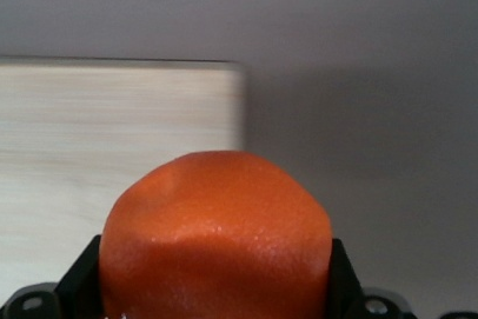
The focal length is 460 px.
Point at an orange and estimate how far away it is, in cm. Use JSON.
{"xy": [214, 252], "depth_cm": 12.1}
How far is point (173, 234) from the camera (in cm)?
12.2
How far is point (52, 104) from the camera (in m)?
0.27
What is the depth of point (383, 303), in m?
0.11
